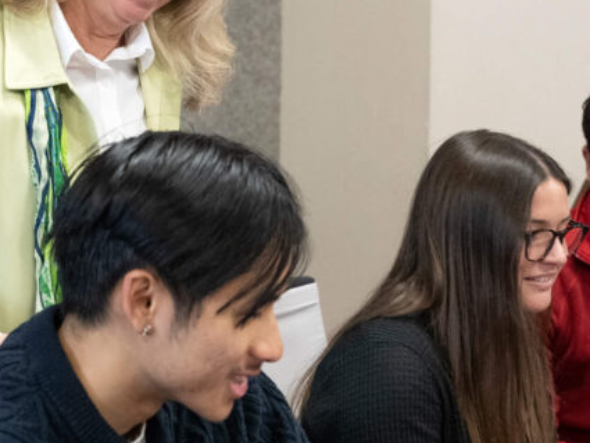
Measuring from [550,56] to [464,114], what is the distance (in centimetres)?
30

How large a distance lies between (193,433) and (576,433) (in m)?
1.35

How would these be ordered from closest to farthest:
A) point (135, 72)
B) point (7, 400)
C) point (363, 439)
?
point (7, 400)
point (363, 439)
point (135, 72)

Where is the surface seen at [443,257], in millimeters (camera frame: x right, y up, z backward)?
(194, -47, -1846)

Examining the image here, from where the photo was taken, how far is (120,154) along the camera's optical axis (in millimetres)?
1197

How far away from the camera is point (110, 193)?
1175mm

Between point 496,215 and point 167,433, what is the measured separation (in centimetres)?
71

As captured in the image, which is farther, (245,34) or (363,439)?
(245,34)

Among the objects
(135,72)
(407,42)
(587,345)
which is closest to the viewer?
(135,72)

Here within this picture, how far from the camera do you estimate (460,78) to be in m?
3.25

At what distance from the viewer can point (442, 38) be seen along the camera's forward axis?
3.21m

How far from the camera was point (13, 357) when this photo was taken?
1.18 metres

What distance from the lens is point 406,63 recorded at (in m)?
3.24

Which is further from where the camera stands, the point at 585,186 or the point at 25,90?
the point at 585,186

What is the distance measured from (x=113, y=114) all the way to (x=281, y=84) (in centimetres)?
156

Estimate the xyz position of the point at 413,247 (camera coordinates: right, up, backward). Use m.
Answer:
(0.16, -0.04, -1.89)

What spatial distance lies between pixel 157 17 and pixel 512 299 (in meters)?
0.67

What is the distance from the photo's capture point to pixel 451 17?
10.6ft

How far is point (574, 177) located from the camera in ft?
11.5

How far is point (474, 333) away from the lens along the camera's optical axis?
180 centimetres

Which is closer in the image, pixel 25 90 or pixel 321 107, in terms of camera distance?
pixel 25 90

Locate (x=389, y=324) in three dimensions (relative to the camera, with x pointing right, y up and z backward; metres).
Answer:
(0.12, -0.13, -1.80)

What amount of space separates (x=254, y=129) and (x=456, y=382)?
177 centimetres
